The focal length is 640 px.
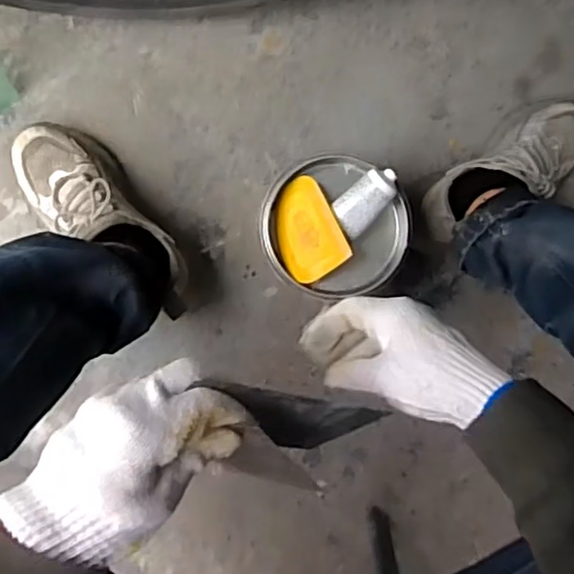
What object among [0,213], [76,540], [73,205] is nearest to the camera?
[76,540]

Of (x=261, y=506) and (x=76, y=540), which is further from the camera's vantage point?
(x=261, y=506)

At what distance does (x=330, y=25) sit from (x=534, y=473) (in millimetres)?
597

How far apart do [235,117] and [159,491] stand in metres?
0.521

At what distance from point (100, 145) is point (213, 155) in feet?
0.432

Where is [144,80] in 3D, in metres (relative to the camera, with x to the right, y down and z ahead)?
(-0.171, -0.250, 0.761)

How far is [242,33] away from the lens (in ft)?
2.554

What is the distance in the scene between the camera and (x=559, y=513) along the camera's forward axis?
38.2 cm

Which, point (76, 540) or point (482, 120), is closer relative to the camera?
point (76, 540)

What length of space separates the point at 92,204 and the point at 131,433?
1.259 feet

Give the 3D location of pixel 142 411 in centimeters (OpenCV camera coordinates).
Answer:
(-7.7, 6.5, 35.5)

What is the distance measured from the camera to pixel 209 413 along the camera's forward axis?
370mm

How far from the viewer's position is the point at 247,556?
80.6cm

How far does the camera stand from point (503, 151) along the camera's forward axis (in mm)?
718

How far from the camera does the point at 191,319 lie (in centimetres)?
78.4

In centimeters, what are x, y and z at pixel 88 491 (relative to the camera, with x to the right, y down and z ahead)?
(-10.0, 10.2, 34.1)

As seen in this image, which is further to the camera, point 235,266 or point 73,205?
point 235,266

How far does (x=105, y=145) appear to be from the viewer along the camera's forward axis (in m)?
0.759

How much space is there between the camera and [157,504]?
35.7 cm

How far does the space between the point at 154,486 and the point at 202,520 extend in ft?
1.610

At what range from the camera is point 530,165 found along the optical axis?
69.3 cm

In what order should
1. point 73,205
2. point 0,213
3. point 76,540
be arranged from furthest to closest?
point 0,213, point 73,205, point 76,540

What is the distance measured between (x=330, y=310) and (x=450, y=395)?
0.379ft
